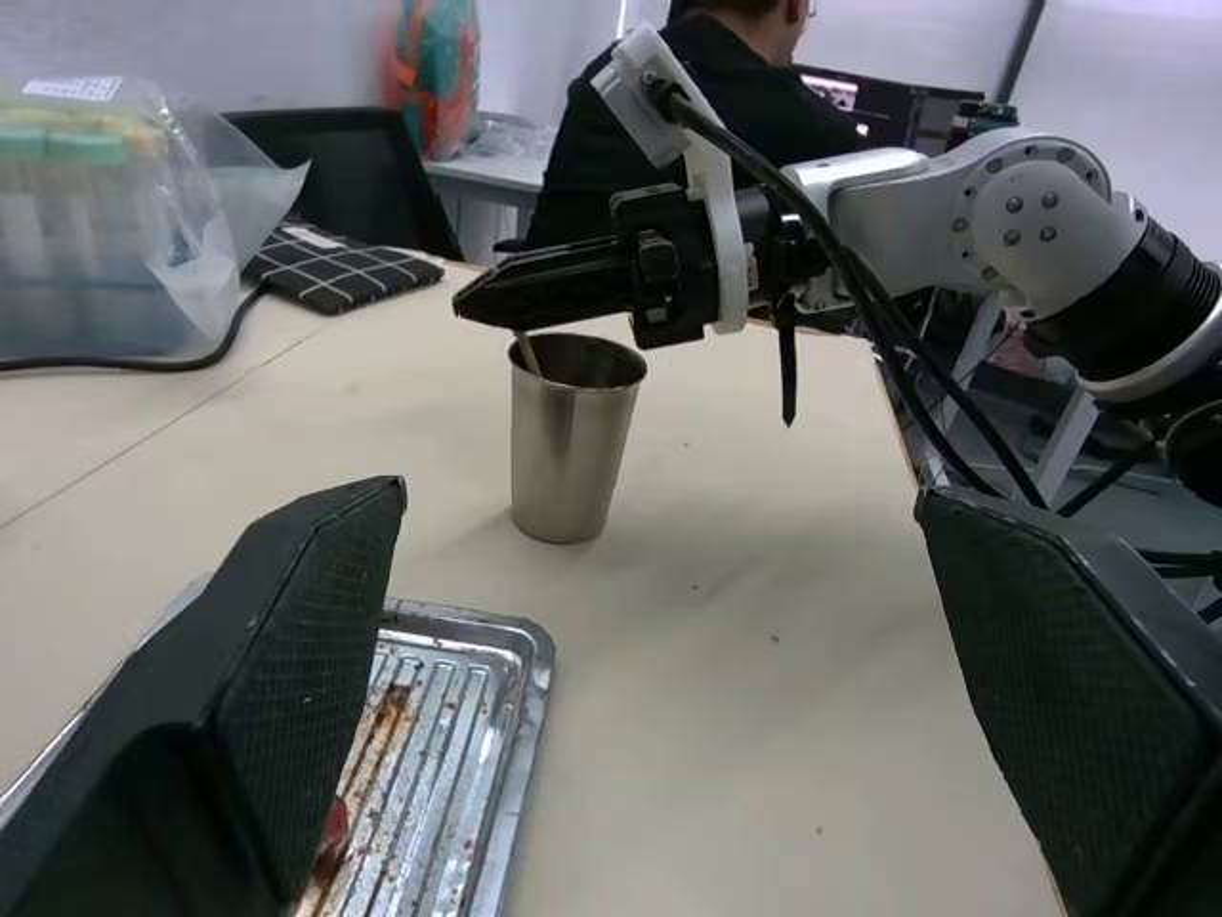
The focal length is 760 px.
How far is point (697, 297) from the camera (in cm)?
29.2
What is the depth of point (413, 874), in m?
0.204
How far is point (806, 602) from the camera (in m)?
0.340
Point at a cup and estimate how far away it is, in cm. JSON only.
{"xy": [569, 425], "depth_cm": 31.7}
